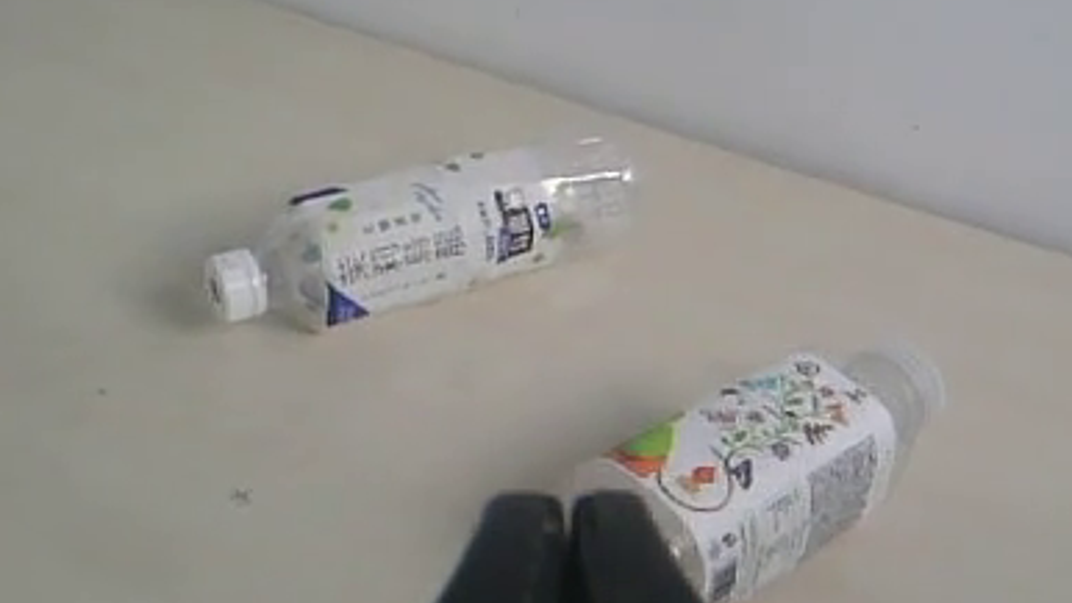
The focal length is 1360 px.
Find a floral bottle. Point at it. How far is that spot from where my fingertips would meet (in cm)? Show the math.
Where the fingertips would meet: at (575, 596), depth ≈ 12.0 cm
Floral bottle: at (773, 459), depth ≈ 49.3 cm
Ahead = object depth - fingertip depth = 49.3 - 12.0 = 37.3 cm
Right of the fingertips ≈ 7.6 cm
Down from the fingertips ≈ 5.6 cm
Total distance = √(ahead² + right² + down²) = √(37.3² + 7.6² + 5.6²) = 38.5 cm
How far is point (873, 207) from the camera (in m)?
0.783
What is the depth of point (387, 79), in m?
0.852
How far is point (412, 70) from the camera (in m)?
0.863
